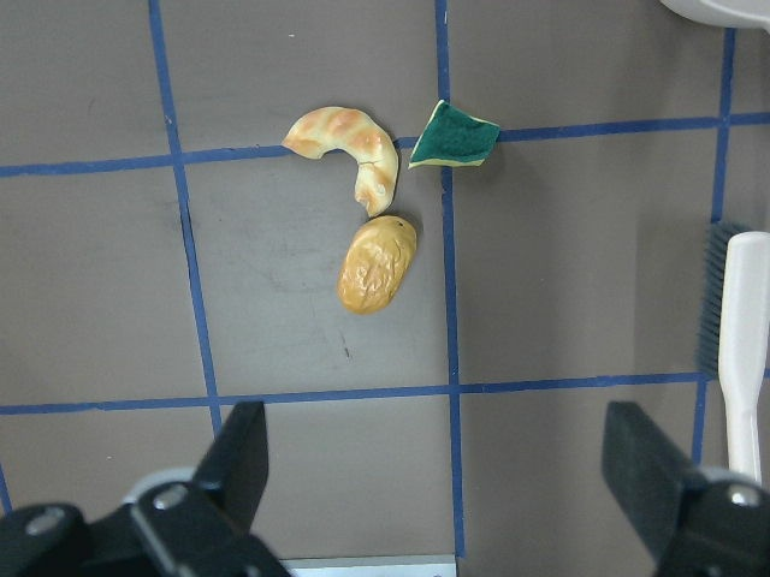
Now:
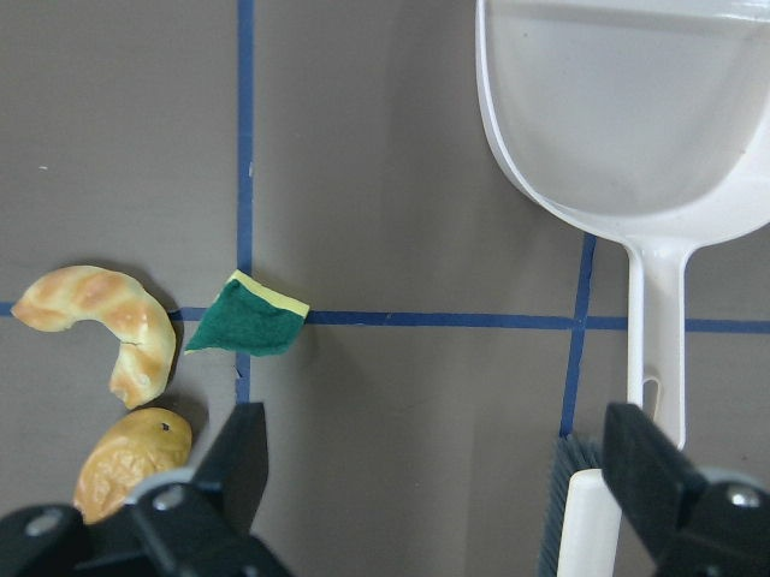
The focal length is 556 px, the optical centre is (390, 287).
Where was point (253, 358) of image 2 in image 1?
[456, 173]
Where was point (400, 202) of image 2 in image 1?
[565, 32]
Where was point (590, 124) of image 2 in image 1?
out of view
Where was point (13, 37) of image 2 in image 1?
out of view
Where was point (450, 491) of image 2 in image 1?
[619, 272]
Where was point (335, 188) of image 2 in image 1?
[512, 26]
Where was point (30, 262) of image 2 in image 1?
[287, 112]
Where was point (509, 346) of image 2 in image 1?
[663, 146]
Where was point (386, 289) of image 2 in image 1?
[558, 107]
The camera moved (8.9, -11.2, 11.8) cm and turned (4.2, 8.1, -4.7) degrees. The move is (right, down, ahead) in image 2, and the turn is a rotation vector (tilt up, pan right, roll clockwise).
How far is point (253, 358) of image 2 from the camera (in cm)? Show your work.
In image 1: (456, 173)
Lens distortion: small
With the camera's turn undone = (456, 173) rotated by (-4.2, -8.1, 4.7) degrees = (384, 218)
Disparity in y = 218 - 358 = -140 px
Pixels from centre = 218 - 287 = -69 px
Depth = (focal length * move down - pixels from centre * move ahead) / disparity = (556 * (-11.2) - (-69) * 11.8) / (-140) = (-6227.2 - (-814.2)) / (-140) = -5413 / (-140) = 38.7 cm
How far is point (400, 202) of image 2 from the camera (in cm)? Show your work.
In image 1: (565, 32)
Lens distortion: small
With the camera's turn undone = (565, 32) rotated by (-4.2, -8.1, 4.7) degrees = (495, 99)
Disparity in y = 99 - 202 = -103 px
Pixels from centre = 99 - 287 = -188 px
Depth = (focal length * move down - pixels from centre * move ahead) / disparity = (556 * (-11.2) - (-188) * 11.8) / (-103) = (-6227.2 - (-2218.4)) / (-103) = -4008.8 / (-103) = 38.9 cm
